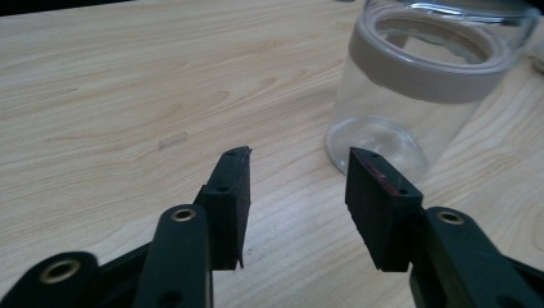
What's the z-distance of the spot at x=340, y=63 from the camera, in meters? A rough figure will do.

0.30 m

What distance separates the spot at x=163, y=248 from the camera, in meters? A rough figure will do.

0.06 m

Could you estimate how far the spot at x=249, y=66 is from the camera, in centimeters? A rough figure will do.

28 cm

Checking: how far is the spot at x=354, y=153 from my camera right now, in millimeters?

97 mm

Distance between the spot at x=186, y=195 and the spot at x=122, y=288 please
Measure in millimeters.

120 mm

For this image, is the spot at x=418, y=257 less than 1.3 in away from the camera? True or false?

false

